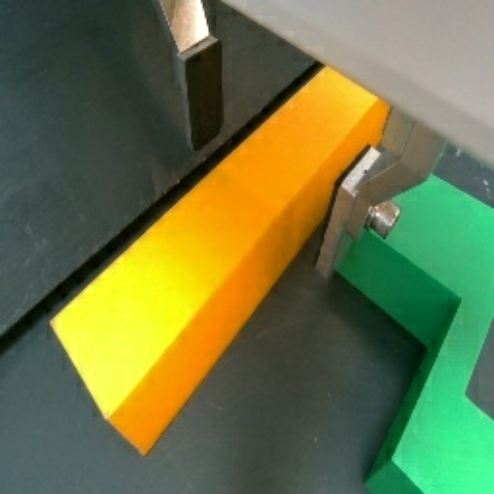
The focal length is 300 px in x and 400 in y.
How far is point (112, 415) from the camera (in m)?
0.088
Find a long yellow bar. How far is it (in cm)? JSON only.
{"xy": [147, 332], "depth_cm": 10.0}
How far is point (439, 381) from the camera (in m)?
0.095
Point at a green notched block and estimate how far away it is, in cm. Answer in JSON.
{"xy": [433, 274], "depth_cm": 11.5}
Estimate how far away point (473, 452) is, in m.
0.085
